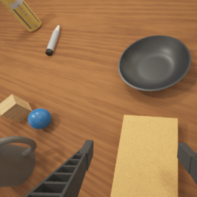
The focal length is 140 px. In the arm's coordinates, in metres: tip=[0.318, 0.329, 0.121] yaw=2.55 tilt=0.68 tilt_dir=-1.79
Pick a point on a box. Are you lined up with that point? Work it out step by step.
Box: at (147, 158)
Spot straight below the gripper: (145, 158)
Gap right in the picture ≈ 0.003 m
Gap up in the picture ≈ -0.001 m
Picture right, in the arm's axes = (cos(yaw), sin(yaw)) = (cos(2.55), sin(2.55)) = (-0.830, 0.558)
Picture up, in the arm's axes = (-sin(yaw), cos(yaw)) = (-0.558, -0.830)
Move = gap right × picture right + gap up × picture up = 0.003 × (-0.830, 0.558) + (-0.001) × (-0.558, -0.830) = (-0.002, 0.003) m
Target = tip + move = (0.318, 0.329) + (-0.002, 0.003) = (0.316, 0.332) m
Distance to move = √((-0.002)² + 0.003²) = 0.004 m
Lined up (within 0.02 m)? 0.004 < 0.02, so yes
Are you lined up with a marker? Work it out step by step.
Marker: at (53, 41)
Spot straight below the gripper: (145, 158)
Gap right in the picture ≈ -0.247 m
Gap up in the picture ≈ 0.308 m
Picture right, in the arm's axes = (cos(yaw), sin(yaw)) = (cos(2.55), sin(2.55)) = (-0.830, 0.558)
Picture up, in the arm's axes = (-sin(yaw), cos(yaw)) = (-0.558, -0.830)
Move = gap right × picture right + gap up × picture up = -0.247 × (-0.830, 0.558) + 0.308 × (-0.558, -0.830) = (0.033, -0.393) m
Target = tip + move = (0.318, 0.329) + (0.033, -0.393) = (0.351, -0.064) m
Distance to move = √(0.033² + (-0.393)²) = 0.394 m
Lined up (within 0.02 m)? 0.394 ≥ 0.02, so no
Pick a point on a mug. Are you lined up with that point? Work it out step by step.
Mug: at (10, 161)
Spot straight below the gripper: (145, 158)
Gap right in the picture ≈ -0.204 m
Gap up in the picture ≈ -0.008 m
Picture right, in the arm's axes = (cos(yaw), sin(yaw)) = (cos(2.55), sin(2.55)) = (-0.830, 0.558)
Picture up, in the arm's axes = (-sin(yaw), cos(yaw)) = (-0.558, -0.830)
Move = gap right × picture right + gap up × picture up = -0.204 × (-0.830, 0.558) + (-0.008) × (-0.558, -0.830) = (0.174, -0.107) m
Target = tip + move = (0.318, 0.329) + (0.174, -0.107) = (0.492, 0.222) m
Distance to move = √(0.174² + (-0.107)²) = 0.204 m
Lined up (within 0.02 m)? 0.204 ≥ 0.02, so no
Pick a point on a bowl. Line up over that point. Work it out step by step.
Bowl: at (154, 63)
Spot straight below the gripper: (145, 158)
Gap right in the picture ≈ 0.026 m
Gap up in the picture ≈ 0.182 m
Picture right, in the arm's axes = (cos(yaw), sin(yaw)) = (cos(2.55), sin(2.55)) = (-0.830, 0.558)
Picture up, in the arm's axes = (-sin(yaw), cos(yaw)) = (-0.558, -0.830)
Move = gap right × picture right + gap up × picture up = 0.026 × (-0.830, 0.558) + 0.182 × (-0.558, -0.830) = (-0.123, -0.137) m
Target = tip + move = (0.318, 0.329) + (-0.123, -0.137) = (0.195, 0.192) m
Distance to move = √((-0.123)² + (-0.137)²) = 0.184 m
Lined up before moving (within 0.02 m)? 0.184 ≥ 0.02, so no
